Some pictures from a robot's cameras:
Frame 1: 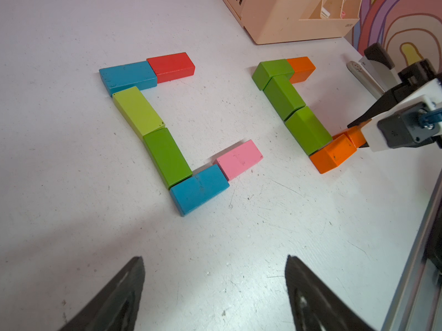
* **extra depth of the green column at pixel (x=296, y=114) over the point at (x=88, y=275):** 0.132 meters.
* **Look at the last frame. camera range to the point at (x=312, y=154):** 0.290 meters.
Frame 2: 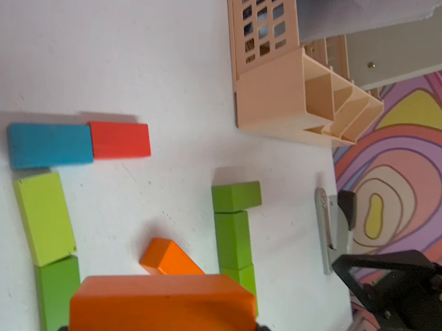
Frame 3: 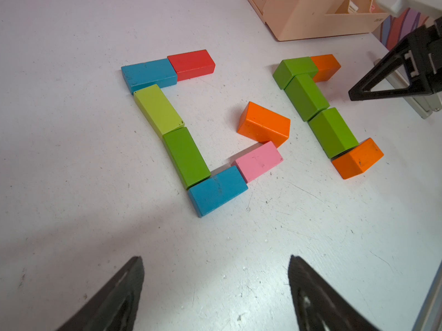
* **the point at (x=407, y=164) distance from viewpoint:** 0.328 meters.
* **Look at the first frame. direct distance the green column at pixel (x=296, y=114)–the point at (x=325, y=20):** 0.269 meters.
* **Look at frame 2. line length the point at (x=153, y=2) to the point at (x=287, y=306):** 0.439 meters.
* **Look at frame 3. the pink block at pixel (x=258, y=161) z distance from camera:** 0.221 meters.
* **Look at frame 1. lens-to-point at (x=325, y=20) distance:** 0.397 meters.
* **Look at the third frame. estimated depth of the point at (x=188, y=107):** 0.238 meters.
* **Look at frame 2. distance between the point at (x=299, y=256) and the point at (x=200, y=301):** 0.442 meters.
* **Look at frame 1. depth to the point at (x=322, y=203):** 0.263 meters.
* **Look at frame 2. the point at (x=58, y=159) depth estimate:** 0.190 meters.
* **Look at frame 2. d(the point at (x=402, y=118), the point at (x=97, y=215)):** 0.630 meters.
